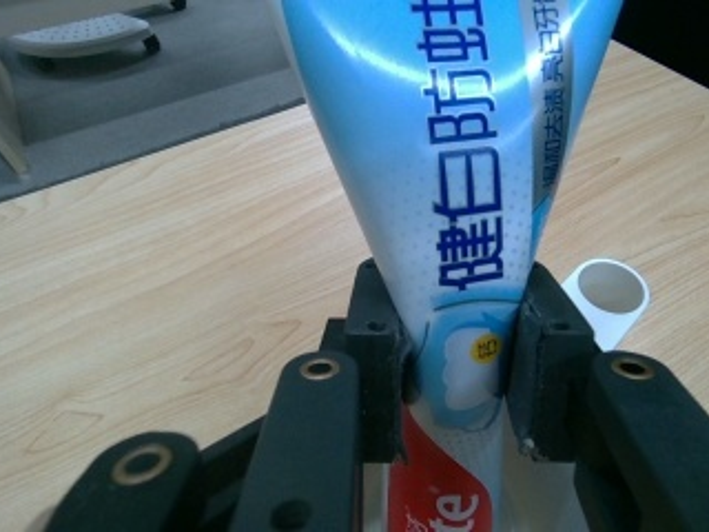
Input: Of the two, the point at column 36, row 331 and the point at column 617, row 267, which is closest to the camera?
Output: The point at column 617, row 267
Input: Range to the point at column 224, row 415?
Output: 8.9 inches
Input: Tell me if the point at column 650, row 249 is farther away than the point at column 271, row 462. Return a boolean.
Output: True
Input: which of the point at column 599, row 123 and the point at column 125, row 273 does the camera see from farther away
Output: The point at column 599, row 123
